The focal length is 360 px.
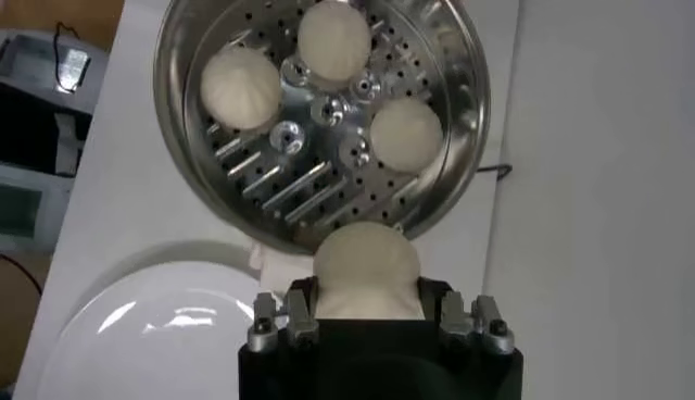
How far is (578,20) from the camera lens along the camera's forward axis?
1.541 feet

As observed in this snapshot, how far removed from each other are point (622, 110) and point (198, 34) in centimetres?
44.1

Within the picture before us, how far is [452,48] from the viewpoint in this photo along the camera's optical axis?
14.19 inches

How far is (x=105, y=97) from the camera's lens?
1.564 ft

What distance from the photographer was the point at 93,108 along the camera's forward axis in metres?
0.950

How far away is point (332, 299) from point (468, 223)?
40.3 cm

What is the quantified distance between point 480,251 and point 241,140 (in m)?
0.405

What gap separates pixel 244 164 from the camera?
363mm

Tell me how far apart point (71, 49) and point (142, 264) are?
0.853 m

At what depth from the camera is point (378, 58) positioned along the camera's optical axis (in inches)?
15.60

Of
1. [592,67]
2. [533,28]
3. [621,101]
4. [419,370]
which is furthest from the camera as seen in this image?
[533,28]

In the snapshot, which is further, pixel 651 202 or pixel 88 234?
pixel 88 234

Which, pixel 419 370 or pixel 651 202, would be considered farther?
pixel 651 202

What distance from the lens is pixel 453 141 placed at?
1.178 feet

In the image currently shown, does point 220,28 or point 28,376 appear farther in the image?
point 28,376

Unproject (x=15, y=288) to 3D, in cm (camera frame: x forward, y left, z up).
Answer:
(106.7, 101.4, -26.2)

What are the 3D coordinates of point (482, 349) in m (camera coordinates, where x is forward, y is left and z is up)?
(0.150, -0.056, -0.063)

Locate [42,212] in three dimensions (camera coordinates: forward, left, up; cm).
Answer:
(90.0, 78.9, -2.8)

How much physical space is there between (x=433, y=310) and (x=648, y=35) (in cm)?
38.6

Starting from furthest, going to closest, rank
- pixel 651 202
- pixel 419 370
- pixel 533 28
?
pixel 533 28 → pixel 651 202 → pixel 419 370

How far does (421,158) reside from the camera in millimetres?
359

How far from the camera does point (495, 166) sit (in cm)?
57.7

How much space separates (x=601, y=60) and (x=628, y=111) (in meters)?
0.088
